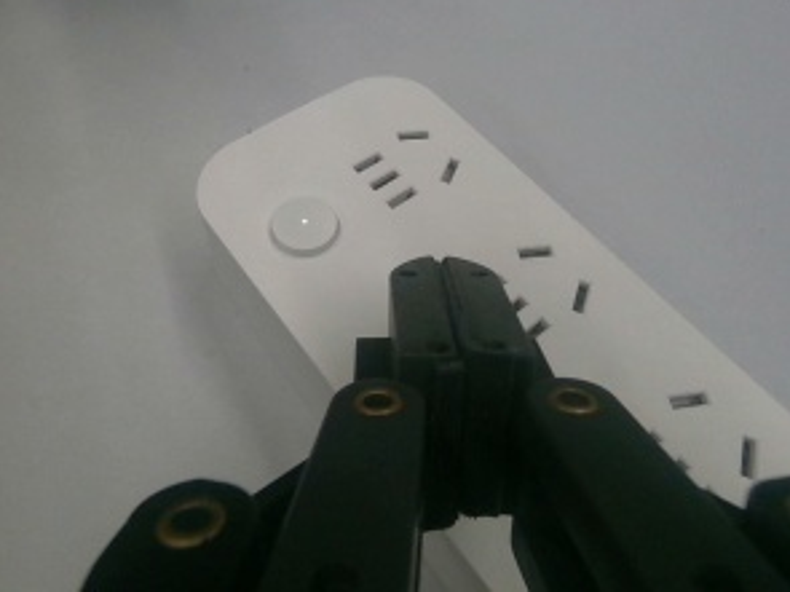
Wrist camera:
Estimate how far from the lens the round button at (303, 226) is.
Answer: roughly 12.9 cm
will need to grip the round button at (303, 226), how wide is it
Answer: roughly 1.5 cm
